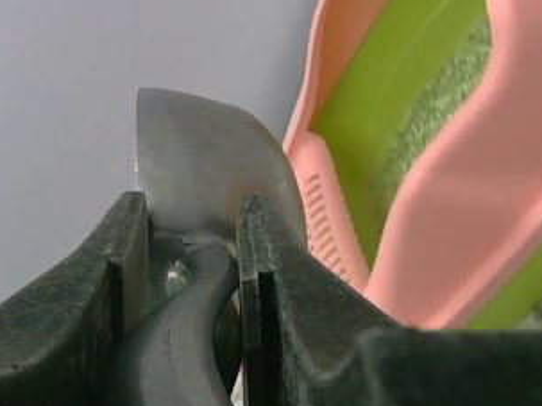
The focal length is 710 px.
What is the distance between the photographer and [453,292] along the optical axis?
0.430 m

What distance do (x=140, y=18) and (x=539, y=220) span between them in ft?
1.938

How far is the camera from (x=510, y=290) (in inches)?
17.46

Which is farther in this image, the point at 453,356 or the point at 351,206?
the point at 351,206

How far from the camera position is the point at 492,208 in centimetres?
39.2

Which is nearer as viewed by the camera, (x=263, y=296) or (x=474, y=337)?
(x=474, y=337)

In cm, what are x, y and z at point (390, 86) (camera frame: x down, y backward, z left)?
(-10.7, -64.2, -10.9)

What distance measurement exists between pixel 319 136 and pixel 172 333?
56.3 centimetres

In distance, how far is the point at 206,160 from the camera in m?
0.161

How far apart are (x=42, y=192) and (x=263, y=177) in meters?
0.734

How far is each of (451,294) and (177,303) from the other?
14.26 inches

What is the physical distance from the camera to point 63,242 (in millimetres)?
872

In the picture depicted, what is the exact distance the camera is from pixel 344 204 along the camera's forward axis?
593 mm

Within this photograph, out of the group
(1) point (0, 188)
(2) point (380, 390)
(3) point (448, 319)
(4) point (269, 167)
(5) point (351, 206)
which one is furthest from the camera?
(1) point (0, 188)

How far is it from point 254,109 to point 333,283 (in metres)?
0.835

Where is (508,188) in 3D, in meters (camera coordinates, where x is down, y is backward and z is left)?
(-0.008, -0.385, -0.126)

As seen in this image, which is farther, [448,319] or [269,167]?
[448,319]

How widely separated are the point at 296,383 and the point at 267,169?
138 mm

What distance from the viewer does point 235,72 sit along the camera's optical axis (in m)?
0.895

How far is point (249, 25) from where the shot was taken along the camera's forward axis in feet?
2.906

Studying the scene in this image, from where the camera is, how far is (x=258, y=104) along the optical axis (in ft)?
3.005

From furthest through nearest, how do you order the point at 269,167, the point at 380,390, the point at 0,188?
the point at 0,188
the point at 269,167
the point at 380,390

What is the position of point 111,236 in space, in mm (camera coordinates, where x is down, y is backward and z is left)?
(5, -112, 25)
